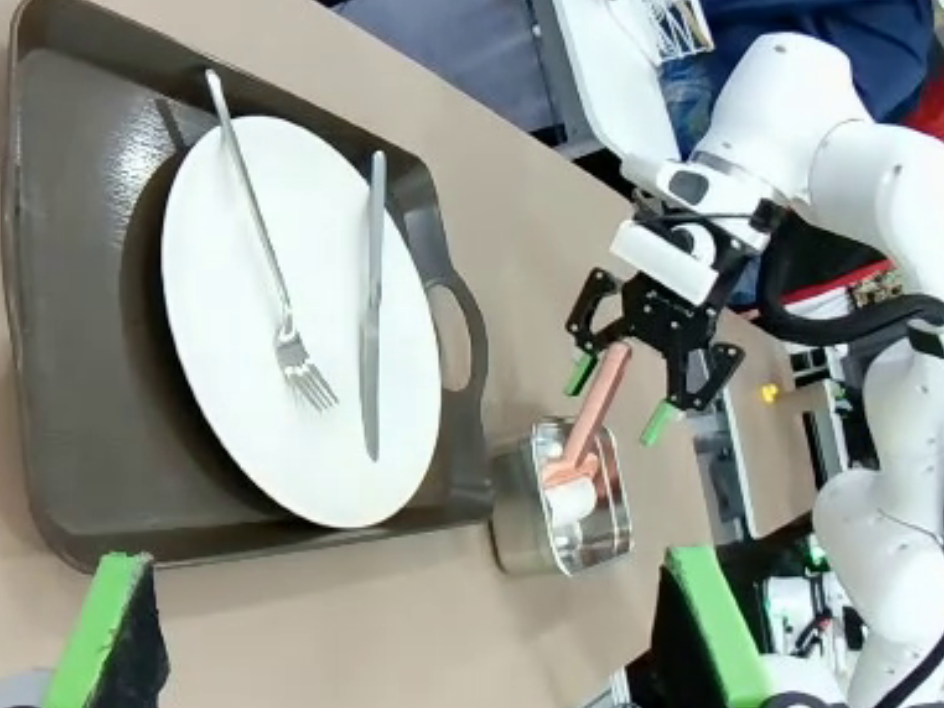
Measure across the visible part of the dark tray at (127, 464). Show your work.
True size ≈ 28.0 cm
Edge pixels: (221, 63), (268, 551)
Apparent size = √((268 − 221)² + (551 − 63)²) = 490 px
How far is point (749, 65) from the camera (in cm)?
66.8
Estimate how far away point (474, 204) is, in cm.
82.8
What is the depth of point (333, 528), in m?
0.511
